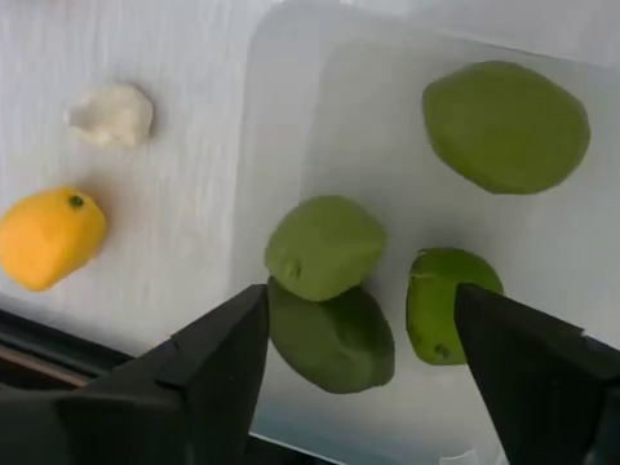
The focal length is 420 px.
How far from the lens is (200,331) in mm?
78

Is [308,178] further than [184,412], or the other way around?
[308,178]

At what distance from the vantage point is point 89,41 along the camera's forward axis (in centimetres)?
21.9

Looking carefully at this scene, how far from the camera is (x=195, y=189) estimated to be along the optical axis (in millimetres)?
239

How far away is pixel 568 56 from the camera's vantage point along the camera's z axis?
167 mm

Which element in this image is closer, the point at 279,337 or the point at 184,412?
the point at 184,412

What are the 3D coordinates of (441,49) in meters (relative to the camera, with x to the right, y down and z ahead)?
(0.057, -0.079, 0.179)

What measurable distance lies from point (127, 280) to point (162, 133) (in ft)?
0.355

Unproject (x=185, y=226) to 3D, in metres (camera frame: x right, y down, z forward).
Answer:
(-0.074, -0.003, 0.251)

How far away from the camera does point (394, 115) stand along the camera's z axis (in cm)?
19.5

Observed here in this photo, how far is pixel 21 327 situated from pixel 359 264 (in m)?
0.275

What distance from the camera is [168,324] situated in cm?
28.9

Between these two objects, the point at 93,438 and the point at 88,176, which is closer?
the point at 93,438

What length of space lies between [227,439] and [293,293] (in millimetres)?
120

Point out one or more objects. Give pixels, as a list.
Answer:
- whitish clear basket (565, 246)

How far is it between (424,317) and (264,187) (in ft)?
0.350

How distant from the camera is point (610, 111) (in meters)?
0.172

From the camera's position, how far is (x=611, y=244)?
193 millimetres
